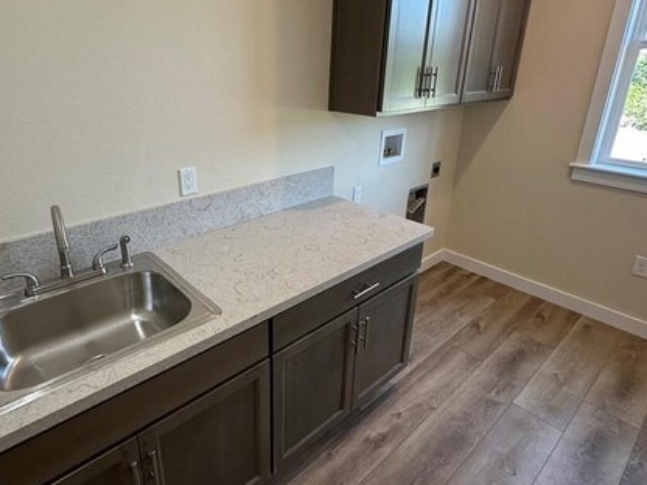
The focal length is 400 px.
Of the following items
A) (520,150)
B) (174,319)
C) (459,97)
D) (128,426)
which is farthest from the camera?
(520,150)

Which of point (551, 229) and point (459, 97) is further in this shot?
point (551, 229)

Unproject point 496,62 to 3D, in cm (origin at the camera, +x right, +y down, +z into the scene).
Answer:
(94, -101, 223)

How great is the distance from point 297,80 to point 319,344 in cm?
110

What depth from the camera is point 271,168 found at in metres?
1.75

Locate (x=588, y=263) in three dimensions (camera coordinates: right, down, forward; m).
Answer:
(1.59, 0.11, 2.65)

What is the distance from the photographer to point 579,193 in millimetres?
2537

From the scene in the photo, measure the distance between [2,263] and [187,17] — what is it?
3.26ft

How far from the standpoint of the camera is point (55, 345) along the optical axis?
1188 mm

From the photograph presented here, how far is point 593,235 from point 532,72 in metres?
1.04

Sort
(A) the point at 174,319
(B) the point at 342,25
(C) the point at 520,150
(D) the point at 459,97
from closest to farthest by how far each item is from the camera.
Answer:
(A) the point at 174,319, (B) the point at 342,25, (D) the point at 459,97, (C) the point at 520,150

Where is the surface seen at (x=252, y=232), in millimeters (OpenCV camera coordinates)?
(-301, -49, 1611)

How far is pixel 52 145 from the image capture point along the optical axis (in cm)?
111

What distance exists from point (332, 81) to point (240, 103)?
488 millimetres

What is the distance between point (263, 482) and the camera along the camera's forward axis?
4.70 feet

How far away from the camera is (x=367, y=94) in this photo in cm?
167

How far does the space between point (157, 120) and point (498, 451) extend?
1886mm

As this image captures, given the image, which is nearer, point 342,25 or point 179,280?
point 179,280

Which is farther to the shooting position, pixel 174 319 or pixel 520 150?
pixel 520 150

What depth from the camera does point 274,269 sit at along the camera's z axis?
134cm

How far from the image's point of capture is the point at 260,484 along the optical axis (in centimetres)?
142

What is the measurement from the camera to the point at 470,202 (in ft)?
9.92

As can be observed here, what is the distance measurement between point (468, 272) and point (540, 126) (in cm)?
115
